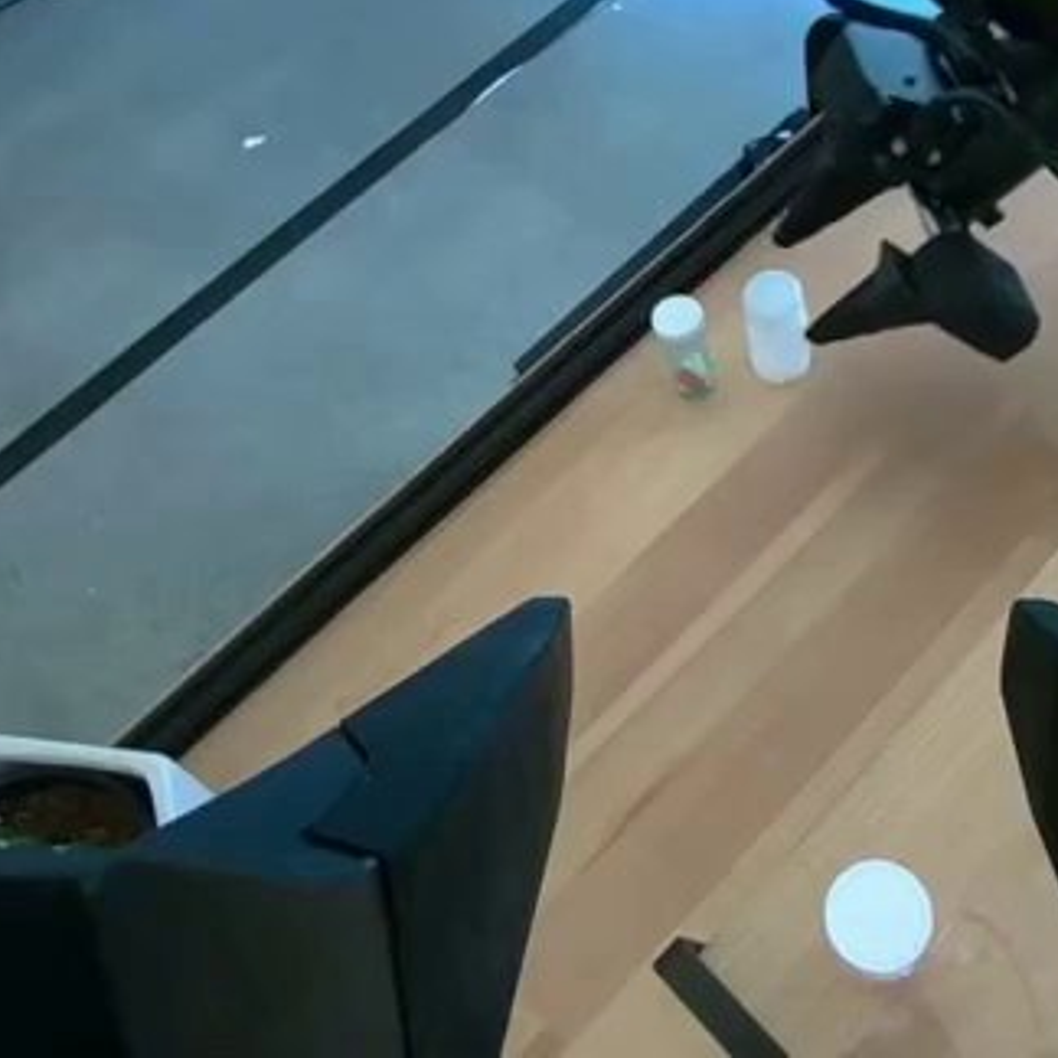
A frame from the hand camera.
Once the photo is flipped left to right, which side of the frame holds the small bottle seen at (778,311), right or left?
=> left
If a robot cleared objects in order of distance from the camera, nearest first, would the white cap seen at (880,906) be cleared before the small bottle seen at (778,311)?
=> yes
